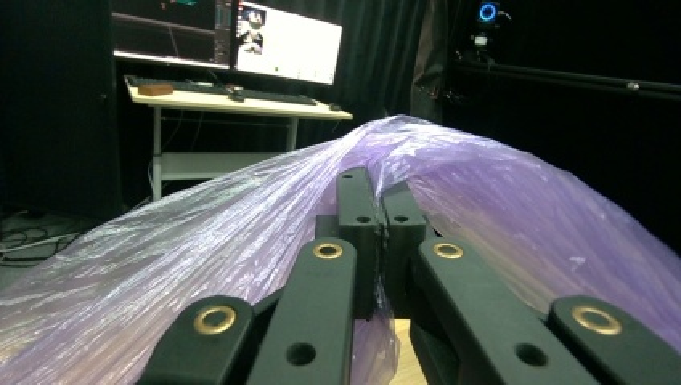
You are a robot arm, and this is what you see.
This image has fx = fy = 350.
1. Find the real distance, not the image one, between the spot at (209, 101) and the spot at (211, 85). Report lengths in cm. Digits only.
34
2. Would you say the spot at (188, 166) sits under 100 centimetres away from the camera? (Y/N)
N.
3. Report the depth difference of the spot at (619, 23) with respect to the spot at (399, 294). Report lengths in cm. Digits only.
93
